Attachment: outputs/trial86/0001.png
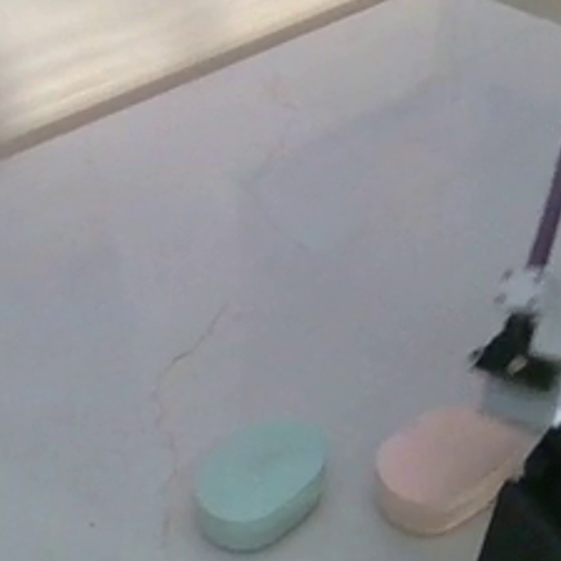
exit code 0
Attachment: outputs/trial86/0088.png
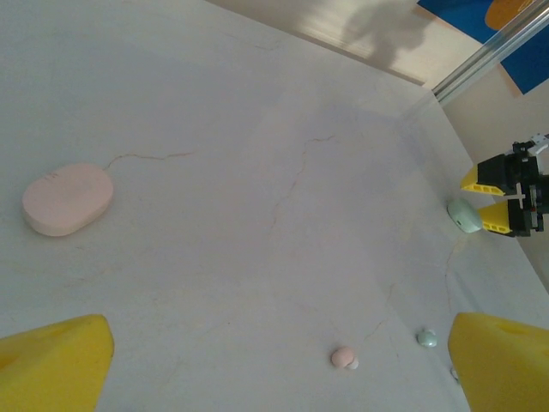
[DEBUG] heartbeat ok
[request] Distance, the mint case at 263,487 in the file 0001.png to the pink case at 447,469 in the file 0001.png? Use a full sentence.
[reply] As the crow flies, the mint case at 263,487 in the file 0001.png to the pink case at 447,469 in the file 0001.png is 75 mm.
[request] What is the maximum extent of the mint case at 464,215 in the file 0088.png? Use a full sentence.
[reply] The physical length of the mint case at 464,215 in the file 0088.png comes to roughly 63 mm.
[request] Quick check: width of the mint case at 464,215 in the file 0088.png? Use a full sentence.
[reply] From the image, the width of the mint case at 464,215 in the file 0088.png is estimated at 39 mm.
